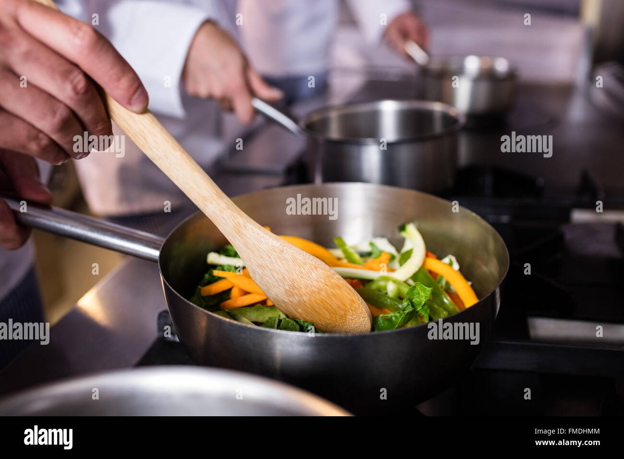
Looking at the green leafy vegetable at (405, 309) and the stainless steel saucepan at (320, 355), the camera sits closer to the stainless steel saucepan.
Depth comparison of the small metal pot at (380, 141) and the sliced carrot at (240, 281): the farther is the small metal pot.
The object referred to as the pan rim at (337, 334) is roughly 23.9 cm long.
